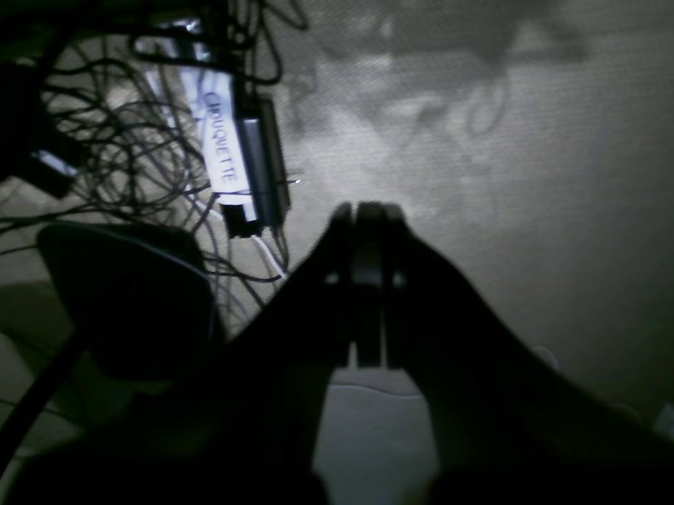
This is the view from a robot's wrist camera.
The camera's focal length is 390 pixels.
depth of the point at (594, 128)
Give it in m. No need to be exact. Roughly 0.66 m
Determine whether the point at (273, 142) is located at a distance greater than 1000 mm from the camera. No
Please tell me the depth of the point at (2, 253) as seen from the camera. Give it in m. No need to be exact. Roughly 0.82 m
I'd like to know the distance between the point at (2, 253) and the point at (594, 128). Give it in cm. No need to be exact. Roughly 116 cm
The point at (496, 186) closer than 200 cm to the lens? Yes
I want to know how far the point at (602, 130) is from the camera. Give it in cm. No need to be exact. Roughly 66 cm
